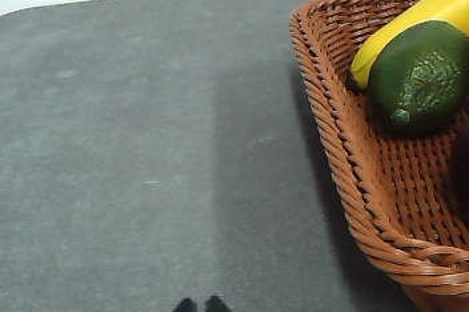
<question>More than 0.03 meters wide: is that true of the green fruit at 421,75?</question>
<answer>Yep</answer>
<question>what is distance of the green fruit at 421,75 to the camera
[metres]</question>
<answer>0.335 meters</answer>
